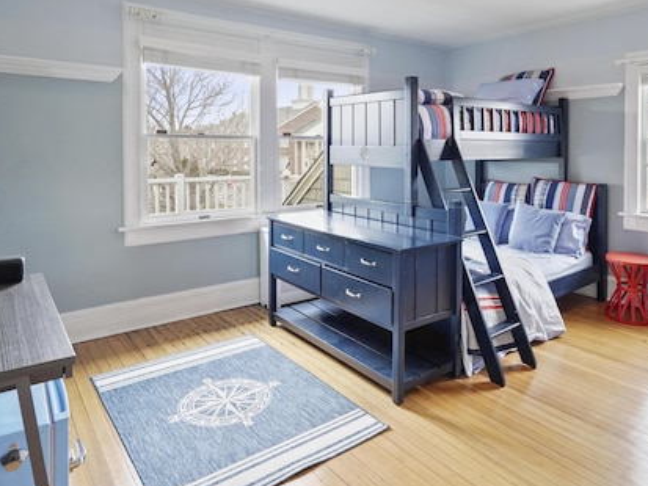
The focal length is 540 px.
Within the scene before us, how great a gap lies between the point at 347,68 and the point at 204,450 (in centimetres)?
359

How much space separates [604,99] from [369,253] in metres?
2.77

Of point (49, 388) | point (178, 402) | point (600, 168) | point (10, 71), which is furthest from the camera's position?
point (600, 168)

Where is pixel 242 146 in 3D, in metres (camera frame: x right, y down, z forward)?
(-0.64, -0.78, 4.53)

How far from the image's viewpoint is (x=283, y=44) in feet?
14.9

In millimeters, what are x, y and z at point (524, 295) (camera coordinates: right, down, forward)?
(1349, 353, 3472)

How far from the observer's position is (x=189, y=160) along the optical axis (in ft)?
14.2

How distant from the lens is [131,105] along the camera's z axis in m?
3.98

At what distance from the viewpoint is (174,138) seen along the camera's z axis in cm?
423

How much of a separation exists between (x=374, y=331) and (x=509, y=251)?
1.46 m

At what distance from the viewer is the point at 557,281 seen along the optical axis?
12.6ft

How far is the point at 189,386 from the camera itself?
3.13 metres

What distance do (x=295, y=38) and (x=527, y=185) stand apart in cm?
239

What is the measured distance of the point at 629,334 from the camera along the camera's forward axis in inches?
142

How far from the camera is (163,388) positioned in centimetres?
312

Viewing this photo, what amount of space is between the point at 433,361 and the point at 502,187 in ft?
7.94

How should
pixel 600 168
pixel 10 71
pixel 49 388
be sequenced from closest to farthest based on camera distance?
pixel 49 388
pixel 10 71
pixel 600 168

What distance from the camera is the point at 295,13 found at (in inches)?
177

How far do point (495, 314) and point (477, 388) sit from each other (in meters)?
0.50

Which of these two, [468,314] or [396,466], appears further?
[468,314]

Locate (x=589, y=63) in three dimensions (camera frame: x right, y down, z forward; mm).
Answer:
(2239, -1521, 4340)

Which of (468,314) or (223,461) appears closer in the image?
(223,461)
